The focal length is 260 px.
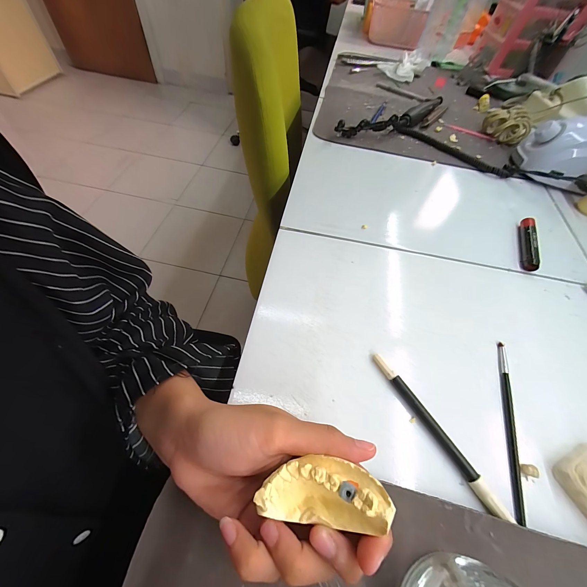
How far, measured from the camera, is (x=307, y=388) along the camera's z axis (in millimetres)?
223

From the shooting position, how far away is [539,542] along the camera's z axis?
0.169m

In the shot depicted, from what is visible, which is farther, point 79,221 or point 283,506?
point 79,221

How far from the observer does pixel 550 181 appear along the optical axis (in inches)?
15.90

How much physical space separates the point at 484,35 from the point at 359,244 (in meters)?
0.825

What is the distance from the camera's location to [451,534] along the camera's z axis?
173 mm

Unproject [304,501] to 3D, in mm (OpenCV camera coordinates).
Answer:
(6, 109, 137)

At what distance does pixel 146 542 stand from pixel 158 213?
58.33 inches

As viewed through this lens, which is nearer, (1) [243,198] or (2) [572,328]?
(2) [572,328]

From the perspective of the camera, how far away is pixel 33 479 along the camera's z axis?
18.3cm

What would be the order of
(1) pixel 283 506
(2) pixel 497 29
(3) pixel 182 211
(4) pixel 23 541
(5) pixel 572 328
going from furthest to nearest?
(3) pixel 182 211 → (2) pixel 497 29 → (5) pixel 572 328 → (4) pixel 23 541 → (1) pixel 283 506

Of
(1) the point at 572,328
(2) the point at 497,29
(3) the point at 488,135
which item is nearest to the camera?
(1) the point at 572,328

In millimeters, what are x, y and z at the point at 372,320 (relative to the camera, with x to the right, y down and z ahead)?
(80, 27, 263)

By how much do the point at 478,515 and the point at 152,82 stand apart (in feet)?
8.794

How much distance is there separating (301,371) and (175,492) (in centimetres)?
12.2

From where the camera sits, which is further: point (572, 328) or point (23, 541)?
point (572, 328)

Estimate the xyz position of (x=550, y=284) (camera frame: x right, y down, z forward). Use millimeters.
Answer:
(303, -11, 309)

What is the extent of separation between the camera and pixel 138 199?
53.86 inches

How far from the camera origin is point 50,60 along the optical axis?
1.565 metres

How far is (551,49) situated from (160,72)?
2211 mm

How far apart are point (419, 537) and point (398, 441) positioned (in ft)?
0.182

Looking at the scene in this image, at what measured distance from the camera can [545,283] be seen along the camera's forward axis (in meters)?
0.308

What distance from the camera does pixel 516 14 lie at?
61.2 cm
